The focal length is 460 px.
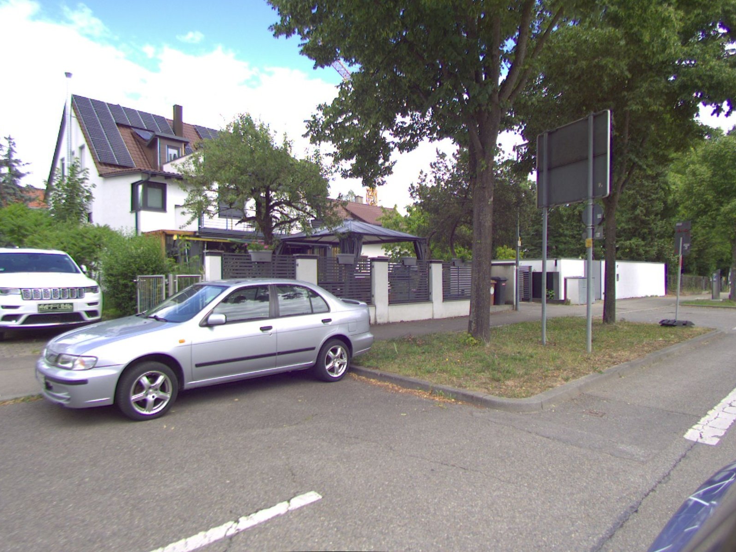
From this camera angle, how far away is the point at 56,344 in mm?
4523

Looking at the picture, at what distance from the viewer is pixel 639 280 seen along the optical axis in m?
30.2

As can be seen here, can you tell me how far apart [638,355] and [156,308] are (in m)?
7.65

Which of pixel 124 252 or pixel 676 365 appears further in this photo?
pixel 124 252

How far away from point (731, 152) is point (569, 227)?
37.6ft

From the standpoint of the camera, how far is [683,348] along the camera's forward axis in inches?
375

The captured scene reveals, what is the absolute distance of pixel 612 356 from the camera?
7.79 m

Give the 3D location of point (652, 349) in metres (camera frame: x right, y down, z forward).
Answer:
(5.22, 1.31, 8.84)

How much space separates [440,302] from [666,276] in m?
27.9

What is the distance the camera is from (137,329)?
15.0 ft

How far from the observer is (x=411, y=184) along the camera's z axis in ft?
55.1

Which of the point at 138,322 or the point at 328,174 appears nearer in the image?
the point at 138,322

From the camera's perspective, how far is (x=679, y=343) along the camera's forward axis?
9.63 meters

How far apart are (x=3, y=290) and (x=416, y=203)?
12615 mm

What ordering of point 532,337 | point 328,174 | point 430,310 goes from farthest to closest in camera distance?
point 430,310 → point 328,174 → point 532,337

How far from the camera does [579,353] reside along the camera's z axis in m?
7.91

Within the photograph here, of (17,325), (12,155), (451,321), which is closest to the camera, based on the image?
(17,325)

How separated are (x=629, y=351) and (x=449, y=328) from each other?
4162mm

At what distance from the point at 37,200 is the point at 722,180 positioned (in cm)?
3161

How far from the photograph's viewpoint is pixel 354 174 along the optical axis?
12.0m

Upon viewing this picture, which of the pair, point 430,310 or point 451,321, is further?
point 430,310

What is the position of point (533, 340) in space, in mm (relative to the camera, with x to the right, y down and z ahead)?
(3257, 1231, 9310)

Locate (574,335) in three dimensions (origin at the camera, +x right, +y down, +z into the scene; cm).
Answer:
(454, 125, 1043)
